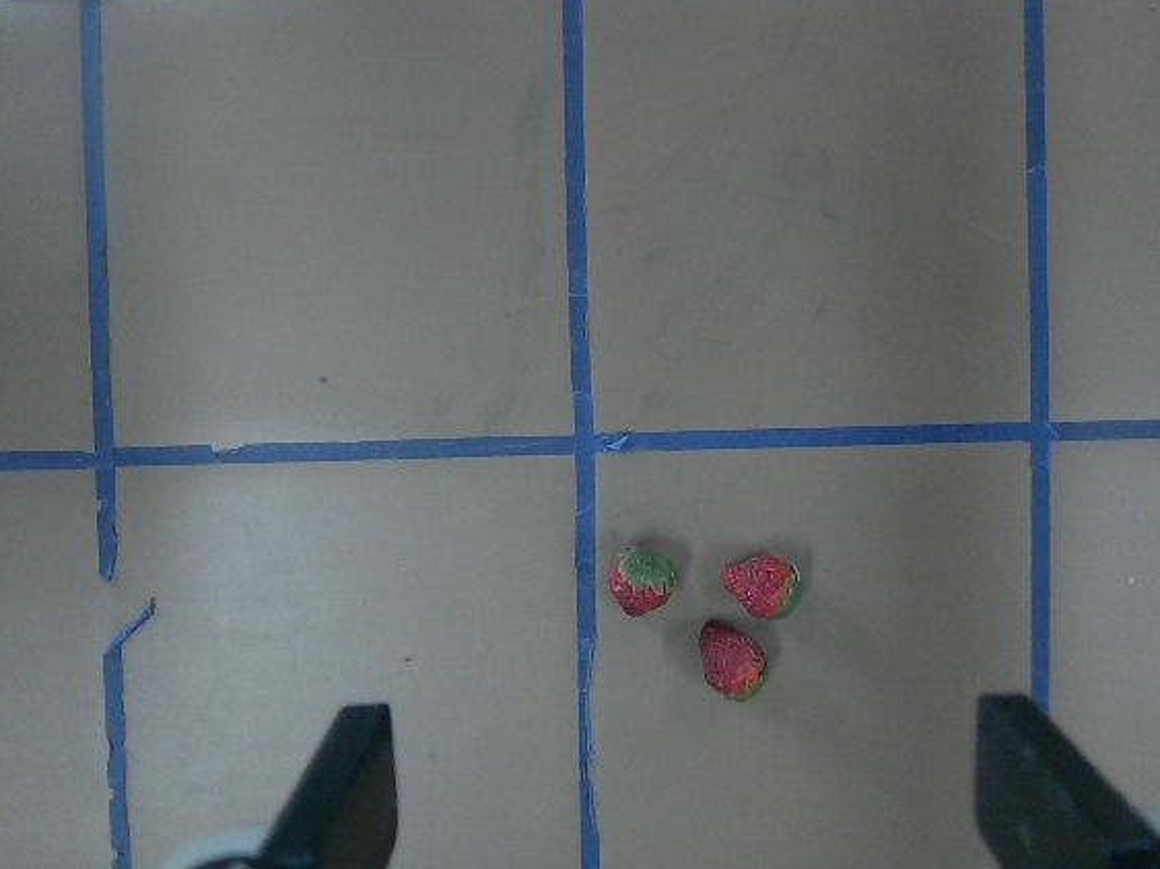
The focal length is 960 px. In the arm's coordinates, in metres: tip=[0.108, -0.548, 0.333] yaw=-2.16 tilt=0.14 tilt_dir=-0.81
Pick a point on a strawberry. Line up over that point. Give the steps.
Strawberry: pixel (761, 581)
Where the gripper would land: (619, 508)
Gap right in the picture: about 0.069 m
Gap up in the picture: about -0.035 m
Picture right, in the arm's axes = (cos(yaw), sin(yaw)) = (cos(-2.16), sin(-2.16)) = (-0.556, -0.831)
Picture up, in the arm's axes = (-sin(yaw), cos(yaw)) = (0.831, -0.556)
Move = gap right * picture right + gap up * picture up = 0.069 * (-0.556, -0.831) + (-0.035) * (0.831, -0.556) = (-0.067, -0.038) m
Goal = tip + move = (0.108, -0.548) + (-0.067, -0.038) = (0.041, -0.586) m
Length of the move = sqrt((-0.067)^2 + (-0.038)^2) = 0.077 m
Lined up before the move (within 0.02 m)? 0.077 >= 0.02, so no
